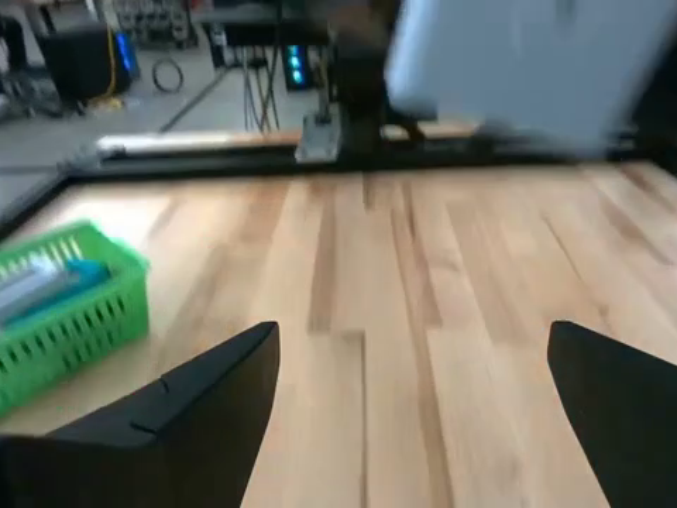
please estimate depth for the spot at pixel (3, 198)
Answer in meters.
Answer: The spot at pixel (3, 198) sits about 2.706 meters away.
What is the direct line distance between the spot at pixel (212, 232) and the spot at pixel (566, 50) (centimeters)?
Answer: Close to 43.9 centimeters.
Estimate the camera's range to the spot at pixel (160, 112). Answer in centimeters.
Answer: It's 384.8 centimeters away.
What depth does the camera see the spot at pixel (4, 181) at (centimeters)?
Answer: Approximately 290.5 centimeters.
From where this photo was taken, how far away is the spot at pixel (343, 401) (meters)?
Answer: That's 0.280 meters.
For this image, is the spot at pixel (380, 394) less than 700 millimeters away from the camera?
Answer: yes
